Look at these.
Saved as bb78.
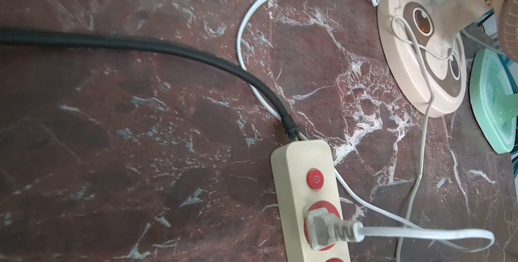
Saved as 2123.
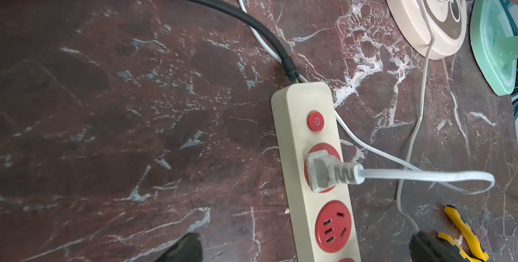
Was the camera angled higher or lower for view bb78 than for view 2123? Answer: Higher.
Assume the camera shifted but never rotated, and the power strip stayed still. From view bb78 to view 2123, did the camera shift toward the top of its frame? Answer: No.
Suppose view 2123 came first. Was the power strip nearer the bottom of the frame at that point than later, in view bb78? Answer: No.
